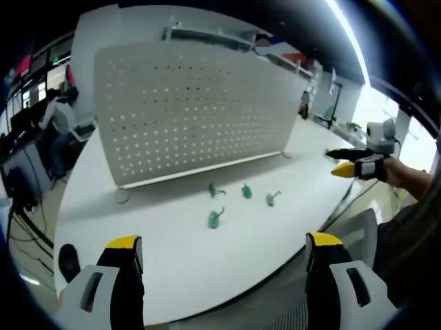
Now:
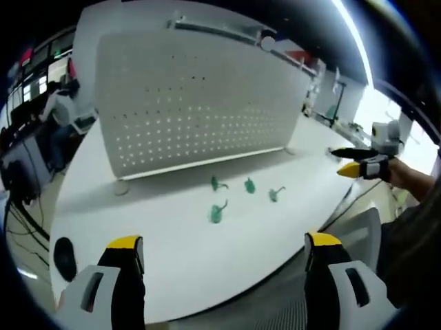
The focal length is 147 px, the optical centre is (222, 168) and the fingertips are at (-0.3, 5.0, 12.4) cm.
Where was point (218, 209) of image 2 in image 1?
[216, 215]
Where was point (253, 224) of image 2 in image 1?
[250, 228]
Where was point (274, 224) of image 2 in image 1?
[271, 228]
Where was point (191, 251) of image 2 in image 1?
[190, 256]
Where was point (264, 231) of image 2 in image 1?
[261, 235]
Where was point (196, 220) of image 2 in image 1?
[194, 226]
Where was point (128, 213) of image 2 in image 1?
[129, 220]
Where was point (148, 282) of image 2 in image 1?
[147, 284]
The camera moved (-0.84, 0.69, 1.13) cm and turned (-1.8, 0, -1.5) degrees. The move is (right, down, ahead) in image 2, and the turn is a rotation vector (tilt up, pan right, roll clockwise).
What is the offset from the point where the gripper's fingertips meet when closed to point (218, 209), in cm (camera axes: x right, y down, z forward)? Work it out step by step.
Match in image 1: (216, 215)
Lens distortion: small
With the camera's turn undone = (216, 215) rotated by (1.8, 0, 1.5) degrees = (215, 210)
Shift in x = 215 - 218 = -3 px, too small to triangulate
Depth by eye: about 33.0 cm
Right of the camera: about -1.0 cm
Down from the camera: about 9.6 cm
From the fingertips = (right, down, depth) - fingertips = (-1.0, 9.6, 33.0) - (-0.3, 5.0, 12.4) = (-0.7, 4.6, 20.6) cm
Between the fingers? no
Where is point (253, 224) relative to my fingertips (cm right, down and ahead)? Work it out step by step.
Match in image 1: (250, 228)
Lens distortion: small
With the camera's turn undone = (250, 228) rotated by (1.8, 0, 1.5) degrees = (248, 223)
Shift in x = 248 - 253 = -5 px, too small to triangulate
Depth by eye: about 31.3 cm
Right of the camera: about 7.0 cm
Down from the camera: about 12.9 cm
From the fingertips = (right, down, depth) - fingertips = (7.0, 12.9, 31.3) - (-0.3, 5.0, 12.4) = (7.3, 7.9, 18.9) cm
Between the fingers? no
